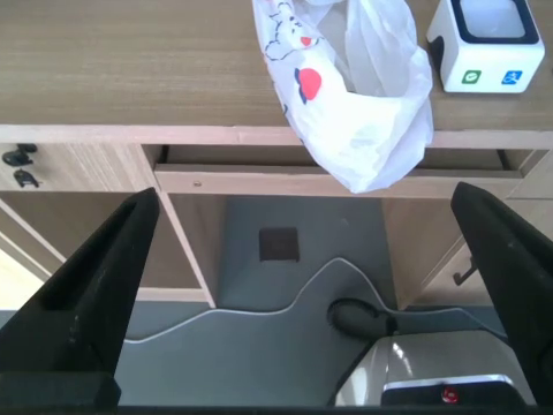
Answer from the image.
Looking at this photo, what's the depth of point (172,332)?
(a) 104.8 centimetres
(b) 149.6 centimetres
(a) 104.8 centimetres
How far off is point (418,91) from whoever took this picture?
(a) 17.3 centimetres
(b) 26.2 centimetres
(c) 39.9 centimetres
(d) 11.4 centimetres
(c) 39.9 centimetres
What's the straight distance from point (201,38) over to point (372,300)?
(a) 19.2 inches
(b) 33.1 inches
(b) 33.1 inches
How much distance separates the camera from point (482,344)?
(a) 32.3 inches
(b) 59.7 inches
(a) 32.3 inches
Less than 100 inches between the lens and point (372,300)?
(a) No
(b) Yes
(b) Yes
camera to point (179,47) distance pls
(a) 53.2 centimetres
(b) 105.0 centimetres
(a) 53.2 centimetres
